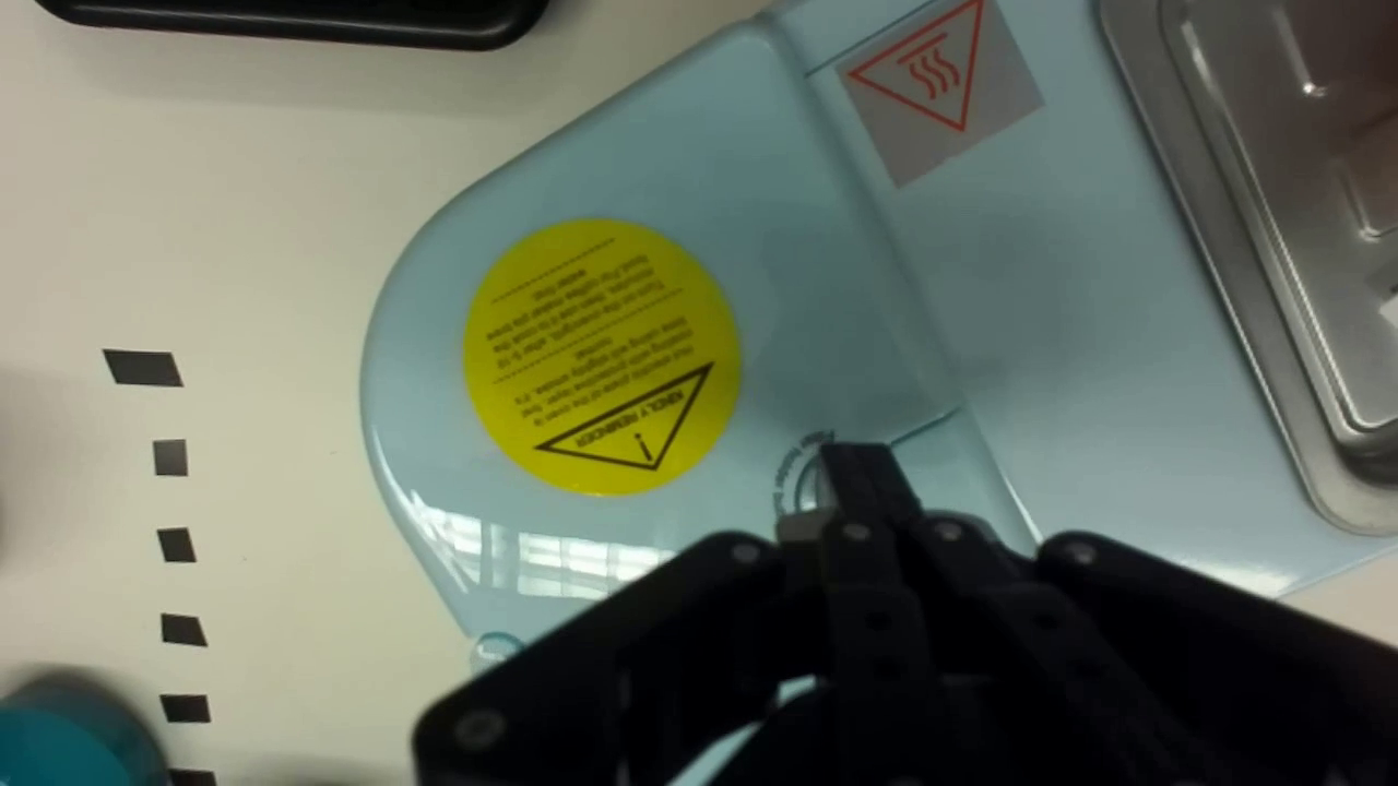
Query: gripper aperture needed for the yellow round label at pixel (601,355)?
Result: 6.4 centimeters
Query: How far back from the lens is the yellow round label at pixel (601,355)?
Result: 18.1 centimeters
